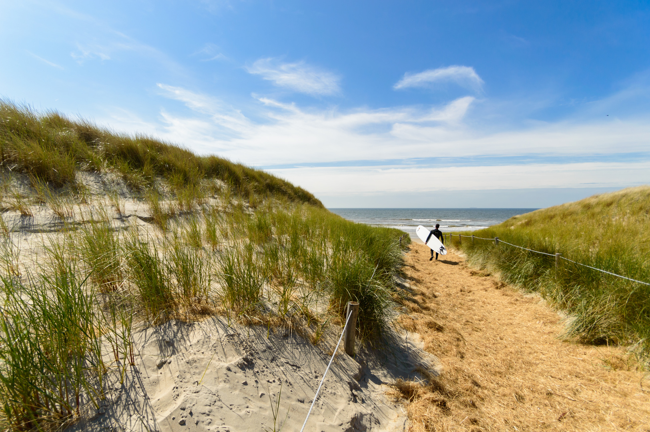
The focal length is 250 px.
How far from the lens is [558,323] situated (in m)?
4.25

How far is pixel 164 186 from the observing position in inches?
283

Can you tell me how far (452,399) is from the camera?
8.45ft

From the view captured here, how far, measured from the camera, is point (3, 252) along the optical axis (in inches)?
115

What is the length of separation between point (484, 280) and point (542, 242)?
187 centimetres

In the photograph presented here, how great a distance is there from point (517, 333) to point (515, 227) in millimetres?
8263

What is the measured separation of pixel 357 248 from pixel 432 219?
2233 inches

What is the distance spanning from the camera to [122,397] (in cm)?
166

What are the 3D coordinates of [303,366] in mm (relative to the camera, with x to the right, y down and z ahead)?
(-207, 1453, 2428)

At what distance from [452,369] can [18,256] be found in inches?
205

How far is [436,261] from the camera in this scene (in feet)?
35.5

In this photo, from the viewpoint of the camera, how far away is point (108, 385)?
170 cm

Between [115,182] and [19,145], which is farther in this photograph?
[115,182]

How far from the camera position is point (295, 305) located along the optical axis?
2918 millimetres

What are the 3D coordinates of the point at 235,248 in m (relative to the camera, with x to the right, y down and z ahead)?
(-1.14, 0.41, 3.21)

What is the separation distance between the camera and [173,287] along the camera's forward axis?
8.59 feet

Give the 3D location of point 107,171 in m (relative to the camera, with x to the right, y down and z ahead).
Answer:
(-5.66, -1.15, 6.52)

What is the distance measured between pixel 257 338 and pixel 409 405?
1612 millimetres

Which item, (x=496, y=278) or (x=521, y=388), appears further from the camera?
(x=496, y=278)

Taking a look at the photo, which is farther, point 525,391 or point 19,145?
point 19,145

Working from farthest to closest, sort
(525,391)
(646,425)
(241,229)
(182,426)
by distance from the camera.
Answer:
(241,229) > (525,391) > (646,425) > (182,426)

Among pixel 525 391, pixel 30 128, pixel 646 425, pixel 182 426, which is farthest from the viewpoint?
pixel 30 128

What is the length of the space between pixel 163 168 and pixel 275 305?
7190 millimetres
